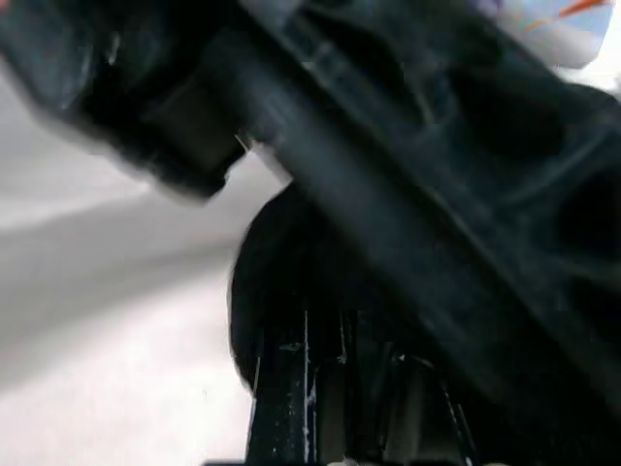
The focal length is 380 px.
[request] What's the z-distance of pixel [395, 343] from the camera? (Unit: inches) Leave out the unit.
[reply] 2.7
[request] In three-dimensional space, how far apart are the pouch at [277, 282] and pixel [418, 364]? (Unit: inches) Leave out the unit.
[reply] 1.1
[request] Give the depth of the pouch at [277, 282] relative to the camera. (Unit: inches) Leave out the unit.
[reply] 2.9
[request] depth of pixel [418, 364]
(Unit: inches) Leave out the unit.
[reply] 2.5
[request] Depth to pixel [249, 319], please. (Unit: inches) Leave out the unit.
[reply] 2.8
[request] dist pixel [395, 343] to pixel [402, 421]? (Unit: inches) Leave out the unit.
[reply] 0.5
[request] I want to know how far pixel [402, 421] is from the camera. (Unit: inches) Leave out the unit.
[reply] 2.4
[request] 1.5 in: is pixel [375, 317] farther than that from the camera?
[reply] Yes
